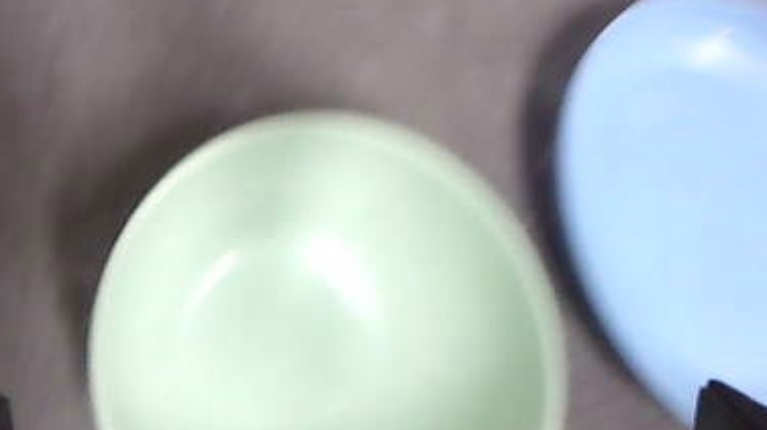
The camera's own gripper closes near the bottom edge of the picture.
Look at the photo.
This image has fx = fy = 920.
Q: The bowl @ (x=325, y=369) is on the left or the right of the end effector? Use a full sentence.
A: To center on the bowl @ (x=325, y=369), the arm must translate left.
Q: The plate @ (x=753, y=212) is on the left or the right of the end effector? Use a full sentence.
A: To center on the plate @ (x=753, y=212), the arm must translate right.
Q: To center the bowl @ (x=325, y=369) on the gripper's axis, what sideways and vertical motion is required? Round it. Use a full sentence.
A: Aligning the claw with the bowl @ (x=325, y=369) in the gripper frame takes 1 cm left and 9 cm down.
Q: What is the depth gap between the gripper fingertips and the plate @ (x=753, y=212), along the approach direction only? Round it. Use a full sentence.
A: Looking down the gripper's axis, the fingertips are behind the plate @ (x=753, y=212) by 27 cm.
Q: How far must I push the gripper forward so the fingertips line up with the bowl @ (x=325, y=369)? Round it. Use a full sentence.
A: In the gripper's forward direction, the gap from the tips to the bowl @ (x=325, y=369) measures 16 cm.
